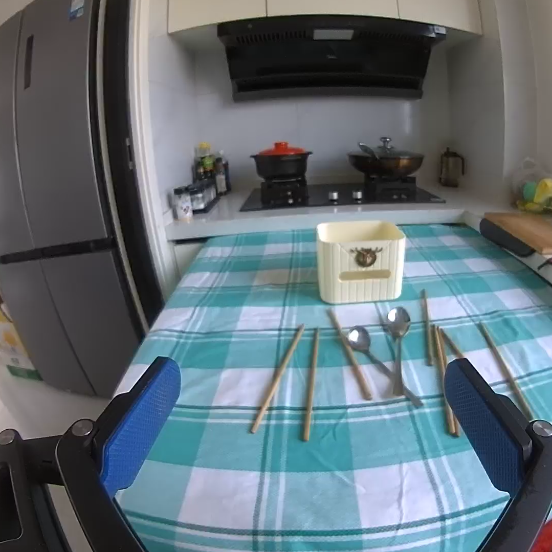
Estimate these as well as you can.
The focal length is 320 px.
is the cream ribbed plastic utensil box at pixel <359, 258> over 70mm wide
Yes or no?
yes

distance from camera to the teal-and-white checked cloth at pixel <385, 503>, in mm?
about 242mm

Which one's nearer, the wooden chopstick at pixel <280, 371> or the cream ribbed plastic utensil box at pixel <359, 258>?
the wooden chopstick

